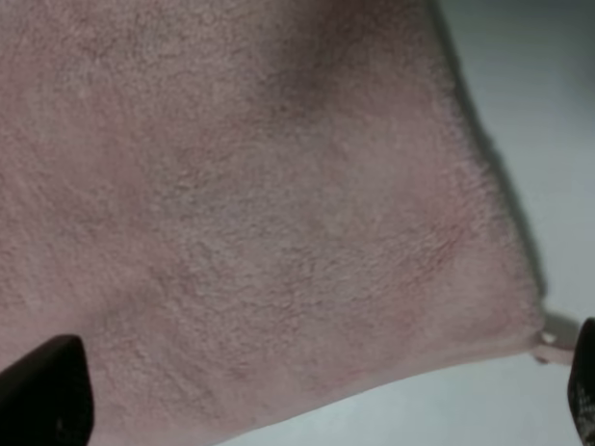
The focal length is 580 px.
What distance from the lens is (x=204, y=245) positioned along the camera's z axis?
22.5cm

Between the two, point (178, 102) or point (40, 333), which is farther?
point (40, 333)

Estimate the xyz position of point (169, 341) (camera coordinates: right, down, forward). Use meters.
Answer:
(-0.052, 0.048, 0.237)

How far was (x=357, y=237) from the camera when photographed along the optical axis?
214mm

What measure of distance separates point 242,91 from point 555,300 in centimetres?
13.6

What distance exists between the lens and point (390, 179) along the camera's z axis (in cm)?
20.5

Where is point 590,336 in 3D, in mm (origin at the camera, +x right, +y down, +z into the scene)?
(57, 22, 113)

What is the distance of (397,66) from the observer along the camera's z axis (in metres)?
0.195

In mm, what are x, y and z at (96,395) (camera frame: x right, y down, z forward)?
(-85, 73, 250)

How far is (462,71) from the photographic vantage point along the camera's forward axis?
19.9 centimetres

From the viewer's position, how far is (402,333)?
0.216m

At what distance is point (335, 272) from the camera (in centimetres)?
21.8

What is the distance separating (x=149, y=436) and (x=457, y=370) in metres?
0.132

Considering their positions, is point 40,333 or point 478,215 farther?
point 40,333

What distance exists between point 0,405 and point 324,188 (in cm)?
13.6

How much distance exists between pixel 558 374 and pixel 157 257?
15.6 cm

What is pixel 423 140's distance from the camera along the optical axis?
0.654ft

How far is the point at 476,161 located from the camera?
0.199 m

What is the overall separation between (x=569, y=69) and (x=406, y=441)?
5.85 inches

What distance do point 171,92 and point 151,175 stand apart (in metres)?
0.032

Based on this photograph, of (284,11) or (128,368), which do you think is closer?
(284,11)
